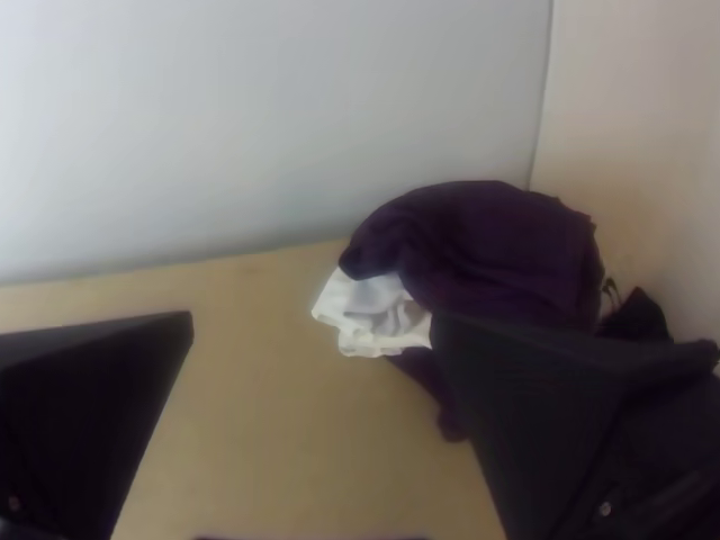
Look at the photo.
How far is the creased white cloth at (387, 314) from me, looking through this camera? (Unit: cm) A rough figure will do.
The camera is 35 centimeters from the creased white cloth at (387, 314).
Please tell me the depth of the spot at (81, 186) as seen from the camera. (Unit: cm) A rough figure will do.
Roughly 51 centimeters.
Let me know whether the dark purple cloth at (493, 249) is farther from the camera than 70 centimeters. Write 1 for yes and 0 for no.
0
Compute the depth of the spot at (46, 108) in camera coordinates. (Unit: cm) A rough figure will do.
I'd estimate 41 centimeters.
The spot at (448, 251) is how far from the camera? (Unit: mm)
316 millimeters from the camera.
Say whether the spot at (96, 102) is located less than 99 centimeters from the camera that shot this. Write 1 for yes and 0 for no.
1
